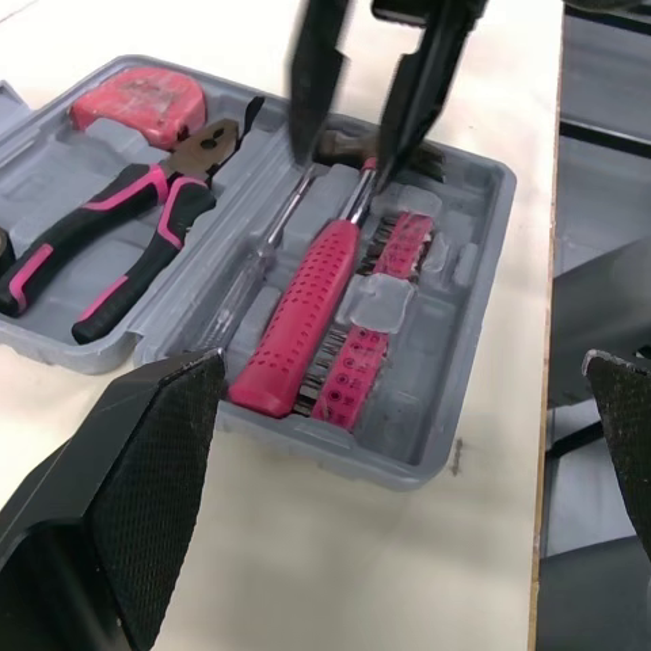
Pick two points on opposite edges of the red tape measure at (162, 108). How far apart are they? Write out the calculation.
True size ≈ 6.3 cm
Endpoints: (89, 91), (205, 119)
Size in the image = √((205 - 89)² + (119 - 91)²) = 119 px
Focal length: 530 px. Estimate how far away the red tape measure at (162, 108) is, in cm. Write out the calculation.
Distance = focal length · true size / size in the image = 530 · 6.3 / 119 = 28.1 cm
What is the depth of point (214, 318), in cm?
21.6
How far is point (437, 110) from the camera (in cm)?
21.6
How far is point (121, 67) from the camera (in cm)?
30.9
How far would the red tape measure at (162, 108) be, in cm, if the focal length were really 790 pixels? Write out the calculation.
Distance = focal length · true size / size in the image = 790 · 6.3 / 119 = 41.8 cm
